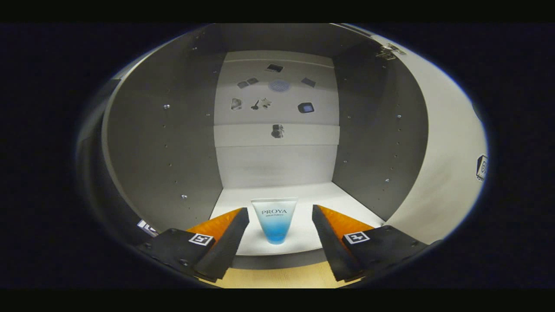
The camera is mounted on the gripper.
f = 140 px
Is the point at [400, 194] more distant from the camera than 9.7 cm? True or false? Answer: True.
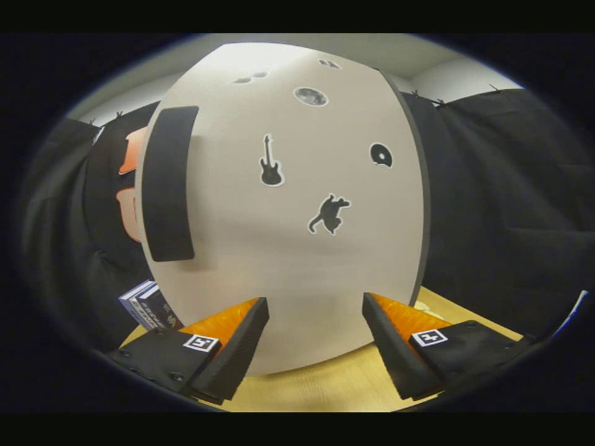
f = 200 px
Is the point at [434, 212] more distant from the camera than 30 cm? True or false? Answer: True.
